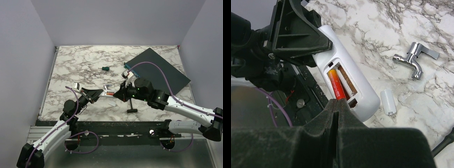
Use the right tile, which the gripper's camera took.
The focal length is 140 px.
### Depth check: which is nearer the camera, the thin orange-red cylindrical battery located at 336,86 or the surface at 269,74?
thin orange-red cylindrical battery located at 336,86

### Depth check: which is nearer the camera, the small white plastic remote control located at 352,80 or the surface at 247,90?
small white plastic remote control located at 352,80

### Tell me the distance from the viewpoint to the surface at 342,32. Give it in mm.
465

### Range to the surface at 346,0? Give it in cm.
49.2

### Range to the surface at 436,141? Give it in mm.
293

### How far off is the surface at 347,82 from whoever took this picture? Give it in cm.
15.9

